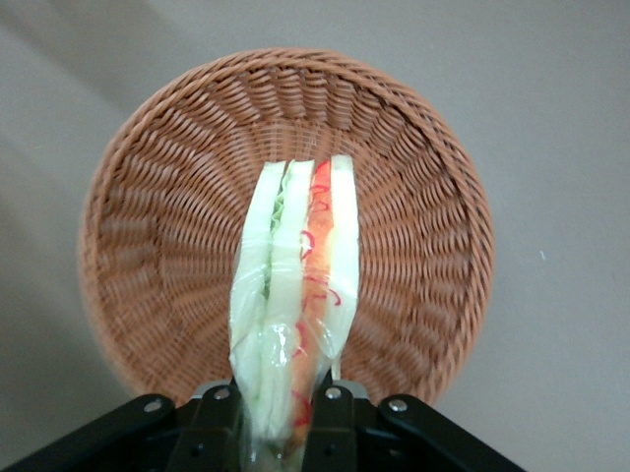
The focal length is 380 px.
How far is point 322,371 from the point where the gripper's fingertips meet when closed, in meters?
0.036

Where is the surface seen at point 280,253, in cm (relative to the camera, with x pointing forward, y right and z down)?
(13.5, -1.3, 0.4)

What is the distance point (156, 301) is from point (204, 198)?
9.2cm

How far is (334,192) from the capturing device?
15.5cm

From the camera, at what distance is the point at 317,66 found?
25.5 cm

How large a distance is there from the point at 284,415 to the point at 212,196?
229 millimetres

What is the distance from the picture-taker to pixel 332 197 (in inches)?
6.04

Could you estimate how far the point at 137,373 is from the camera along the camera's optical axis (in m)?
0.280

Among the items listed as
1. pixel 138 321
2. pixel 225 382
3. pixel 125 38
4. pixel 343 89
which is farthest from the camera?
pixel 125 38

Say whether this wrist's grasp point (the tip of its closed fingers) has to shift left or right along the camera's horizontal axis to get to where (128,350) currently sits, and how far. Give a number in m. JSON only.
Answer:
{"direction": "left", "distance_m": 0.129}

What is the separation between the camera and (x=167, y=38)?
0.313 m

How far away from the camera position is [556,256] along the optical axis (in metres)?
0.316

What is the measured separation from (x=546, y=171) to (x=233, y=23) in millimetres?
284

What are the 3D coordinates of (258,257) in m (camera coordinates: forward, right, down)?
(0.134, -0.021, 0.006)

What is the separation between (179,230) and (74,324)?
5.21 inches

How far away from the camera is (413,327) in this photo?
0.301 m

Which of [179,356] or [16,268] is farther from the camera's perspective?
[16,268]

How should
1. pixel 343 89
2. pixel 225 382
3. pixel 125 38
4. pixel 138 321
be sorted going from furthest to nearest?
pixel 125 38 → pixel 138 321 → pixel 343 89 → pixel 225 382

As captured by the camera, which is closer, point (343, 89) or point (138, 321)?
point (343, 89)

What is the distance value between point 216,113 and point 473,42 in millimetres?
214

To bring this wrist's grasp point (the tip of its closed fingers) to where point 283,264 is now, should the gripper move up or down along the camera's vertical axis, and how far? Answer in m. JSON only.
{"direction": "up", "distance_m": 0.044}

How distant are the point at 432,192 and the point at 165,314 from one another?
23.2 centimetres

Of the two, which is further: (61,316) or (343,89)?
(61,316)

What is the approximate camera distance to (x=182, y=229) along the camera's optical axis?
0.310 meters

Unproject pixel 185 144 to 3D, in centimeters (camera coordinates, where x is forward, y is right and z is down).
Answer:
(29.4, -10.2, -7.5)

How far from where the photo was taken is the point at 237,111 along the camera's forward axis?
289 millimetres

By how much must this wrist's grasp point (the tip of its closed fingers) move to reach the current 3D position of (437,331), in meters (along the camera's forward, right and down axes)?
(0.118, 0.101, 0.015)
